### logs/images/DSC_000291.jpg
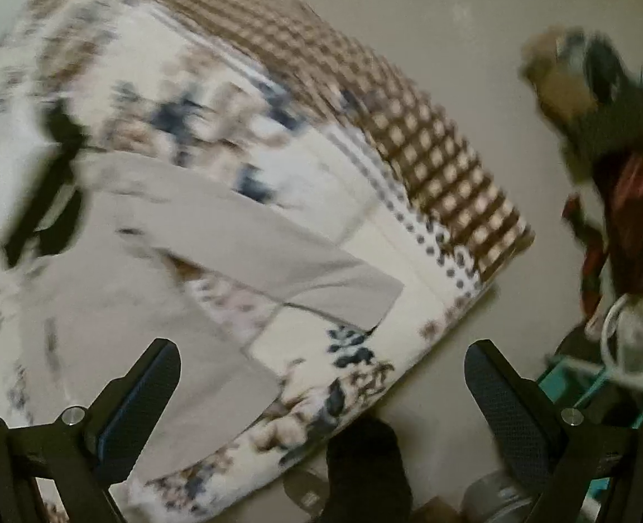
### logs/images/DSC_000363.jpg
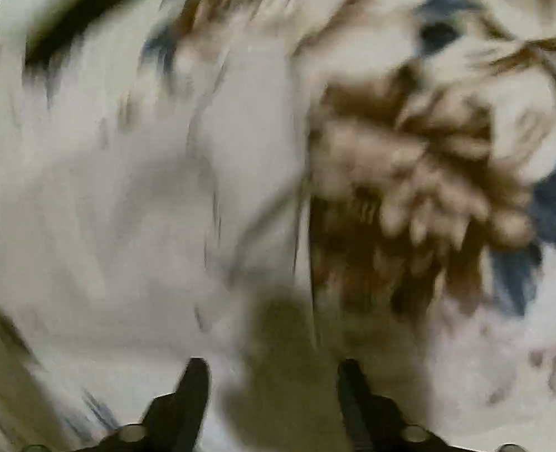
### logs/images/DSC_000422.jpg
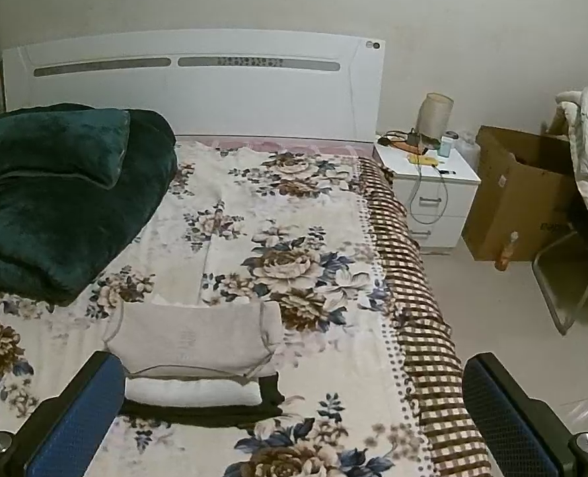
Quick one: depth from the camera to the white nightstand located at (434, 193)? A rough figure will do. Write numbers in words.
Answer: sixty-eight inches
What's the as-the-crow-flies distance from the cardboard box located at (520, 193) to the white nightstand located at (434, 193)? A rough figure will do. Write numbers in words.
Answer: eighteen inches
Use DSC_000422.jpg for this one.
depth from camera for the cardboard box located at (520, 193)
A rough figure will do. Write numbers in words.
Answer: sixty-seven inches
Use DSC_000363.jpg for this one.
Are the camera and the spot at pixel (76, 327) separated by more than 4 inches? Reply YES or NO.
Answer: YES
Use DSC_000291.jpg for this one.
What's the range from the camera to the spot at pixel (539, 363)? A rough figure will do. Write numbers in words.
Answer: thirty-one inches
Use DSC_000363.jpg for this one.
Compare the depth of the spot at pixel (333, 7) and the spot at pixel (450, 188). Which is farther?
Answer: the spot at pixel (333, 7)
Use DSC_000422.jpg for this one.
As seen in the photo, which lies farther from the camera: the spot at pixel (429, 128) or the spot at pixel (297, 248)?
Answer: the spot at pixel (429, 128)
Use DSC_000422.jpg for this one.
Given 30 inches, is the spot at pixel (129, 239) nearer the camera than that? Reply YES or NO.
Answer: NO
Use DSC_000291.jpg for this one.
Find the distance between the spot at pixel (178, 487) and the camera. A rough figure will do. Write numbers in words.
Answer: fifteen inches
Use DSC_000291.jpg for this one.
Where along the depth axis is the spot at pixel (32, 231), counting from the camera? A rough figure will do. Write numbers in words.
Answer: seventeen inches
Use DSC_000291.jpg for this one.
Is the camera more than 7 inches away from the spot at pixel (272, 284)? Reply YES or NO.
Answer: YES
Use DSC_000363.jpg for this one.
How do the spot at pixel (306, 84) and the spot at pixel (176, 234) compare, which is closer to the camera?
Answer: the spot at pixel (306, 84)
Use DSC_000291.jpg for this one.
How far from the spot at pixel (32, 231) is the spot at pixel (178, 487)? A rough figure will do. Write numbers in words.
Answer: eighteen inches
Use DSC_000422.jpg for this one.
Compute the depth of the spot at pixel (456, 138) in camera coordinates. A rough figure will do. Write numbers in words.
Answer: seventy-six inches
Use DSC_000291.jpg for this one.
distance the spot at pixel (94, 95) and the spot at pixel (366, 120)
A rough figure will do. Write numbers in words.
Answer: eighteen inches
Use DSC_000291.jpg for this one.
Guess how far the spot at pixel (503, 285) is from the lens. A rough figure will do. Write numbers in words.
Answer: thirty-two inches
